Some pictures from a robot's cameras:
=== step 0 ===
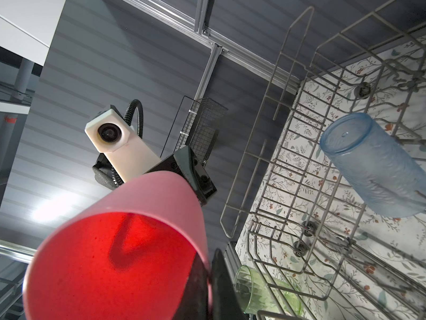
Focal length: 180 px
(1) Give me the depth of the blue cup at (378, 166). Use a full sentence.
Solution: The image puts the blue cup at (378, 166) at a depth of 0.225 m.
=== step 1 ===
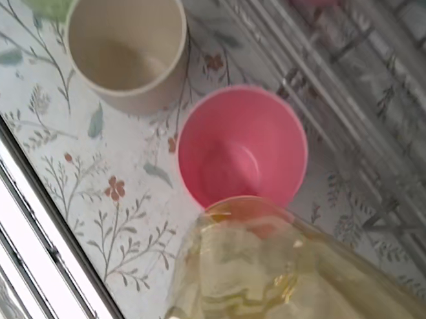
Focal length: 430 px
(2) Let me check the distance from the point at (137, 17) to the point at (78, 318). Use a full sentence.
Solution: Taking depth into account, the point at (137, 17) and the point at (78, 318) are 0.233 m apart.
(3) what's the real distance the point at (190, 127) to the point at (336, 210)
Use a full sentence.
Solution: The distance from the point at (190, 127) to the point at (336, 210) is 0.157 m.
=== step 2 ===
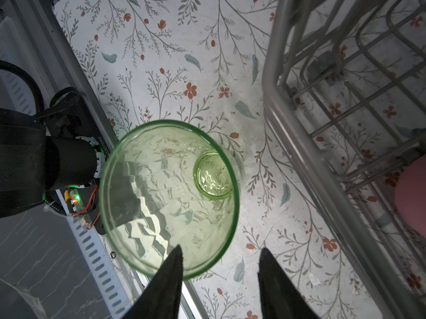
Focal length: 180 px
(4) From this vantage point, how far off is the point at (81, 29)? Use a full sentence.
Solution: Along the camera's viewing axis, the point at (81, 29) is 0.283 m out.
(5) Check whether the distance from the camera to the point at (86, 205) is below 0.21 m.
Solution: Nope
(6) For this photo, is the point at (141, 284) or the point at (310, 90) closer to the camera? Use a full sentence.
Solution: Between the point at (141, 284) and the point at (310, 90), the one more in the foreground is the point at (310, 90).
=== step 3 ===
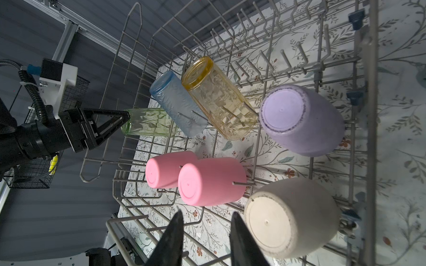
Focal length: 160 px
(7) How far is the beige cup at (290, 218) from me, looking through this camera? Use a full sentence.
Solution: The camera sees the beige cup at (290, 218) at a depth of 0.141 m.
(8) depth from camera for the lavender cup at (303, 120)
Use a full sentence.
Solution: Measured from the camera, the lavender cup at (303, 120) is 0.156 m away.
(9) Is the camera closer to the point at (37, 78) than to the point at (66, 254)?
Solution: Yep
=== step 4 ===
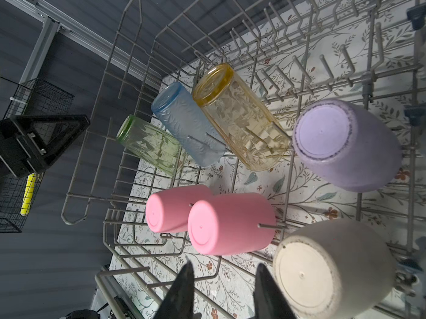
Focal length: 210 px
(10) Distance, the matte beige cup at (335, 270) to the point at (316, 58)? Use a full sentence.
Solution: As the crow flies, the matte beige cup at (335, 270) to the point at (316, 58) is 0.337 m.
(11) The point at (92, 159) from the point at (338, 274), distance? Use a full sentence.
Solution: A straight line from the point at (92, 159) to the point at (338, 274) would be 0.832 m long.
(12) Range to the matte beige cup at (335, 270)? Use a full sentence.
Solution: The distance between the camera and the matte beige cup at (335, 270) comes out to 0.132 m.
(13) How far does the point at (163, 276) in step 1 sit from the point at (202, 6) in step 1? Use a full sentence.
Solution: Measured in 3D, the distance from the point at (202, 6) in step 1 to the point at (163, 276) in step 1 is 0.223 m.
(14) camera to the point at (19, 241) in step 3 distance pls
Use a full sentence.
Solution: Along the camera's viewing axis, the point at (19, 241) in step 3 is 0.551 m out.
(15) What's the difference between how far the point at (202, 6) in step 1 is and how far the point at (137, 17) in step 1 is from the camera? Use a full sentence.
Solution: Along the depth axis, the point at (202, 6) in step 1 lies beyond the point at (137, 17) in step 1 by 0.075 m.
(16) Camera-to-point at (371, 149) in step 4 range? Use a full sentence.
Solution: The depth at the point at (371, 149) in step 4 is 0.154 m.
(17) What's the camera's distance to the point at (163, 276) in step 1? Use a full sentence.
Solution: Relative to the camera, the point at (163, 276) in step 1 sits at a depth of 0.356 m.
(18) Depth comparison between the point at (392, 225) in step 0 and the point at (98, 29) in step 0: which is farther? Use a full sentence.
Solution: Of the pair the point at (392, 225) in step 0 and the point at (98, 29) in step 0, the one farther out is the point at (98, 29) in step 0.
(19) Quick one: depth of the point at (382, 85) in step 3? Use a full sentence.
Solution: Along the camera's viewing axis, the point at (382, 85) in step 3 is 0.234 m out.
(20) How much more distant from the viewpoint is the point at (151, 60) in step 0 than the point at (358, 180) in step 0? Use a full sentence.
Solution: The extra depth of the point at (151, 60) in step 0 over the point at (358, 180) in step 0 is 0.441 m.
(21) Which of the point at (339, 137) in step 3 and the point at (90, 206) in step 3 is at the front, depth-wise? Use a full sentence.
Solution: When the point at (339, 137) in step 3 and the point at (90, 206) in step 3 are compared by distance to the camera, the closer is the point at (339, 137) in step 3.
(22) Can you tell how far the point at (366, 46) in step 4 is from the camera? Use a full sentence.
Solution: From the look of it, the point at (366, 46) in step 4 is 0.293 m from the camera.
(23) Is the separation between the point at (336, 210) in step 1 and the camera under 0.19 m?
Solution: Nope
